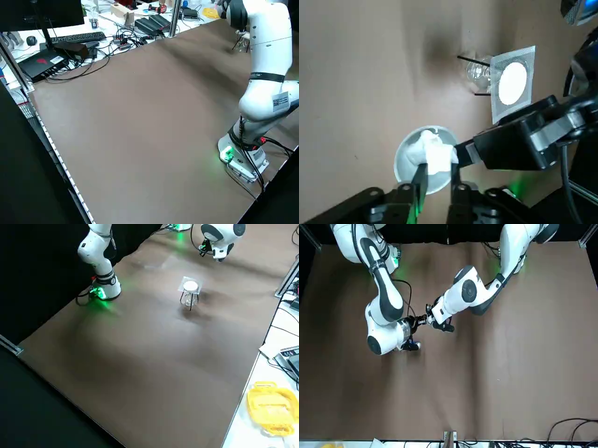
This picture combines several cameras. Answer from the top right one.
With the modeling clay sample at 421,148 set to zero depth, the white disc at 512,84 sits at 18 centimeters.
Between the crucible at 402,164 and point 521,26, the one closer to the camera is the crucible at 402,164.
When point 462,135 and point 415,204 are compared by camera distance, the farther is point 462,135.
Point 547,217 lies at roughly 85 centimeters from the camera.
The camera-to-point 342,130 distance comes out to 33 centimeters.
